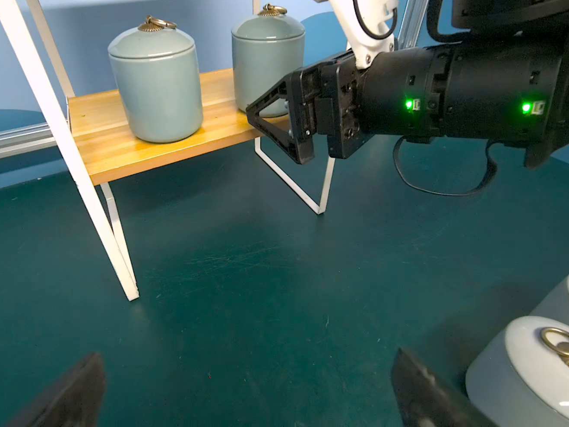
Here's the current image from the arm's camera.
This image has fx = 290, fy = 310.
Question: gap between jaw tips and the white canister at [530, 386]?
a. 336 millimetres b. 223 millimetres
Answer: b

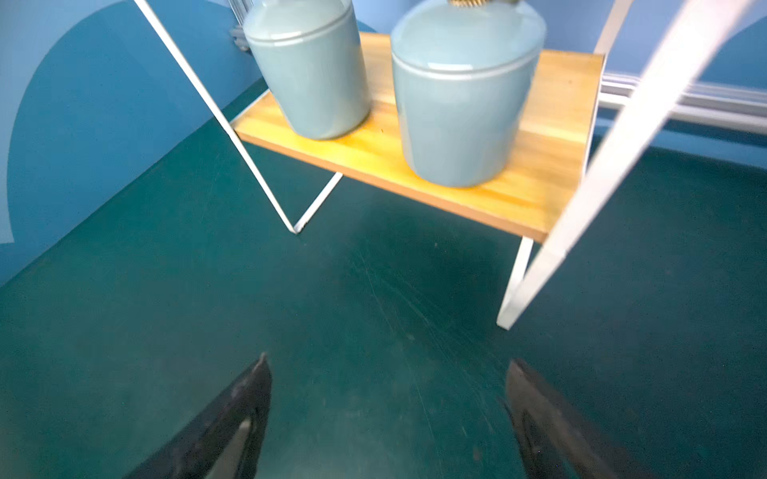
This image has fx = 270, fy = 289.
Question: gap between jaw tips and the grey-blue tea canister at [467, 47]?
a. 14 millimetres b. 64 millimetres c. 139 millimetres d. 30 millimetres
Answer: c

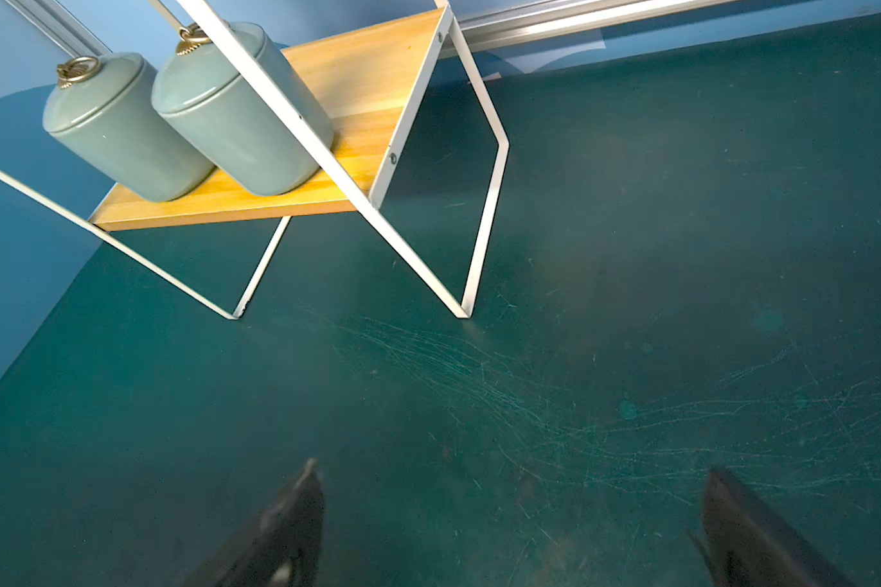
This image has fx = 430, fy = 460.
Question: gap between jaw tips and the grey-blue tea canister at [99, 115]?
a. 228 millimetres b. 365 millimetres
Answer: b

